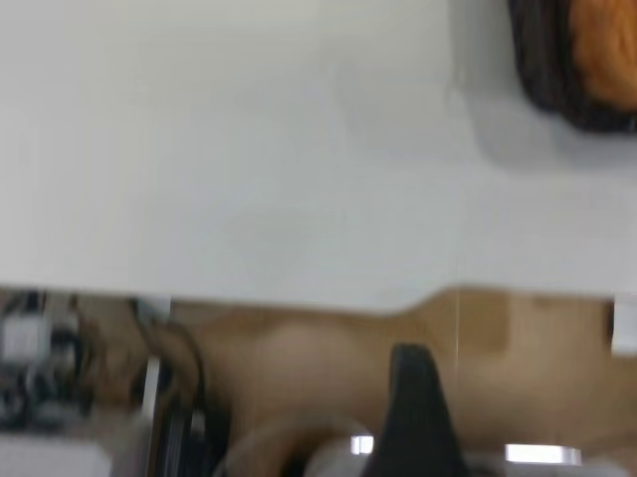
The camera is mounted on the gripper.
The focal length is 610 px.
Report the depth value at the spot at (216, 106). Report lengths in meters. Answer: 0.447 meters
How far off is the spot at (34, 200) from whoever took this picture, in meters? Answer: 0.422 meters
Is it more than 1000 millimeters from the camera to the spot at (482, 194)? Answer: no
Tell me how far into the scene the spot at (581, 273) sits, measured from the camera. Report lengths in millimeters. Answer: 469 millimeters
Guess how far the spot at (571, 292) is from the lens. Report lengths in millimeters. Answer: 468 millimeters
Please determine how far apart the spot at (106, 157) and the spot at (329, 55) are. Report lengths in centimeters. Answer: 18.0 centimeters
